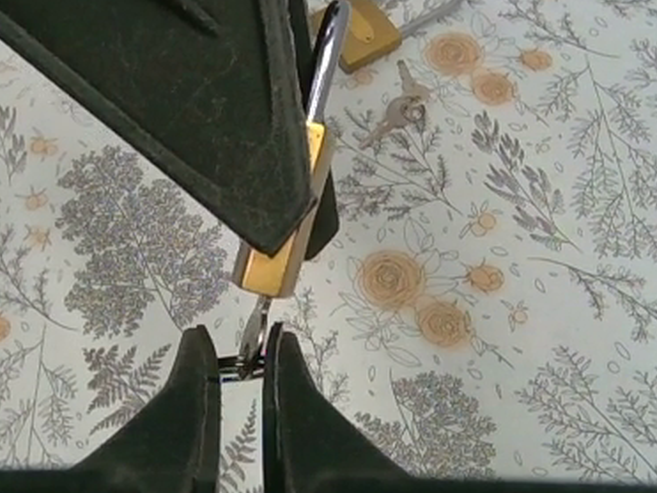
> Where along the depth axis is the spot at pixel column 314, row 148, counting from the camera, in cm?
About 12.3cm.
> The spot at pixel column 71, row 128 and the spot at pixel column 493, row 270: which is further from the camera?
The spot at pixel column 71, row 128.
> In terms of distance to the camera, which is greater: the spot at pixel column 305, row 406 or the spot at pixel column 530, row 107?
The spot at pixel column 530, row 107.
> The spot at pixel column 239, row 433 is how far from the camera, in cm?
About 38.4cm.
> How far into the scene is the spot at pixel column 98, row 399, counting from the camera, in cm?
About 39.5cm.
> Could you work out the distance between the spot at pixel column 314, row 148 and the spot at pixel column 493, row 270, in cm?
About 32.0cm.
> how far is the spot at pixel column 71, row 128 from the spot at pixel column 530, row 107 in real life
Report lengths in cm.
About 31.9cm.
